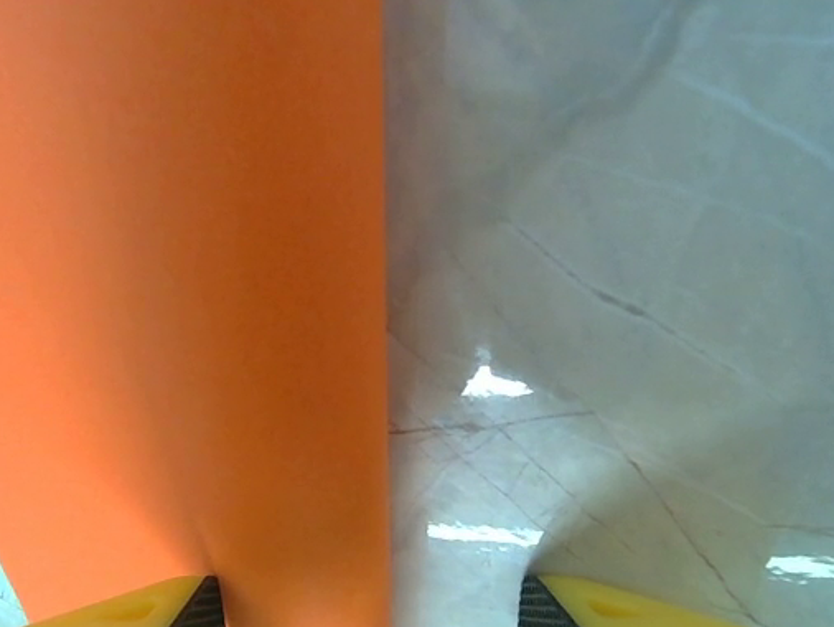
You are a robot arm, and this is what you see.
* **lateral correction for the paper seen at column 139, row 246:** left
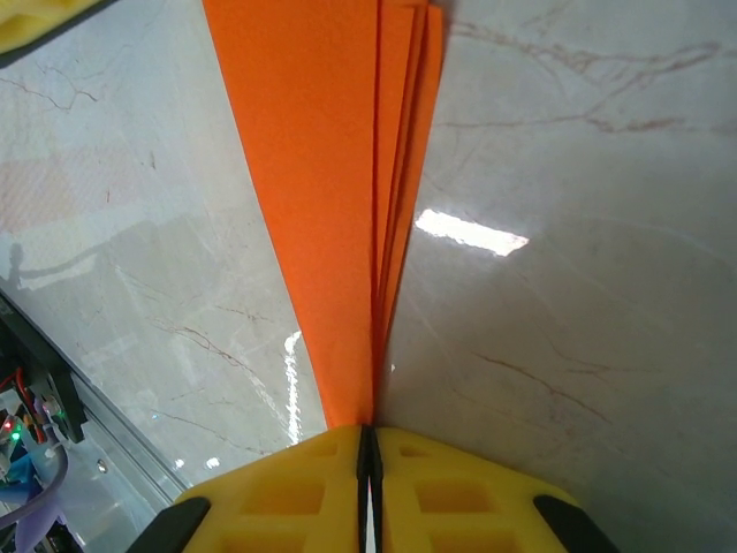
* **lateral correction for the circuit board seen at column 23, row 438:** left
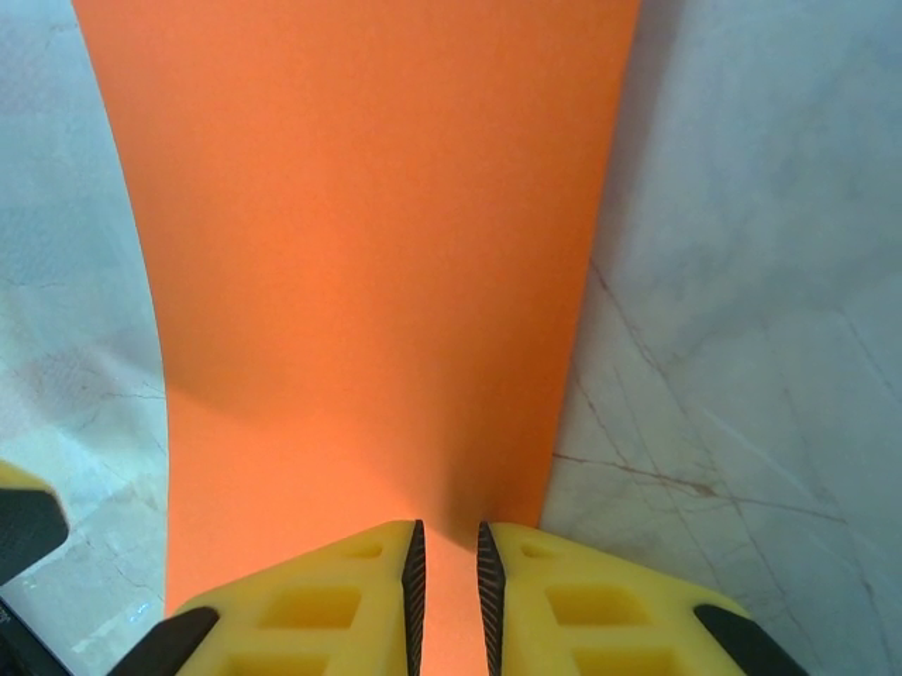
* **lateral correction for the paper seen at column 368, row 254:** left
